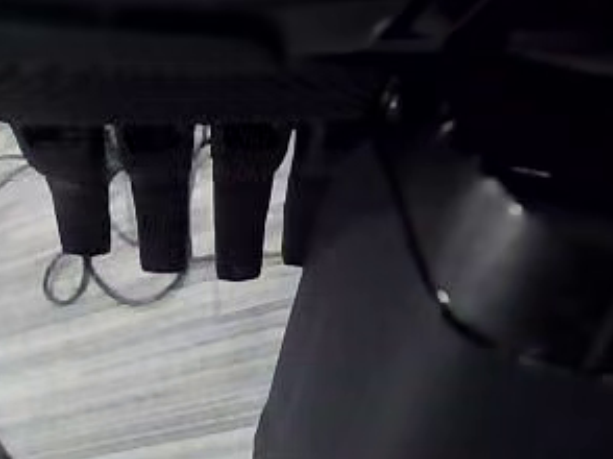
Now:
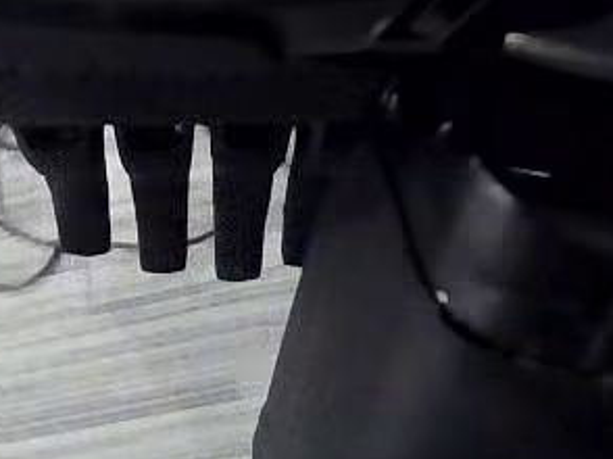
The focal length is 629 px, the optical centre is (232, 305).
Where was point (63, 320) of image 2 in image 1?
[193, 330]
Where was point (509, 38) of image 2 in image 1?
on the gripper
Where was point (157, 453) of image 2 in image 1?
hidden
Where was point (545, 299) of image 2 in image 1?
on the gripper
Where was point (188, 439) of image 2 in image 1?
hidden
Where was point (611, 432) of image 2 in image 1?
on the gripper
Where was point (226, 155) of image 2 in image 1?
on the gripper
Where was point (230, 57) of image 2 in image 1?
on the gripper
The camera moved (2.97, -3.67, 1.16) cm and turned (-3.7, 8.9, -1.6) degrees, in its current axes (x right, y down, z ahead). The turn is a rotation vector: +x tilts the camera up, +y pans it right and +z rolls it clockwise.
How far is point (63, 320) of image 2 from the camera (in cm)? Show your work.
Match in image 1: (193, 330)
Lens distortion: small
Without the rotation = (193, 330) rotated by (3.7, -8.9, 1.6) degrees = (93, 287)
Parallax in y = 287 - 320 = -33 px
Pixels from centre = 287 - 305 = -18 px
Depth = (focal length * move down - pixels from centre * move ahead) / parallax = (629 * (-3.67) - (-18) * 1.16) / (-33) = (-2308.43 - (-20.88)) / (-33) = -2287.55 / (-33) = 69.3 cm
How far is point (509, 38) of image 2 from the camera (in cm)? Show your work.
Match in image 1: it moves with the camera, so can't triangulate
Depth by eye ~ 5.5 cm
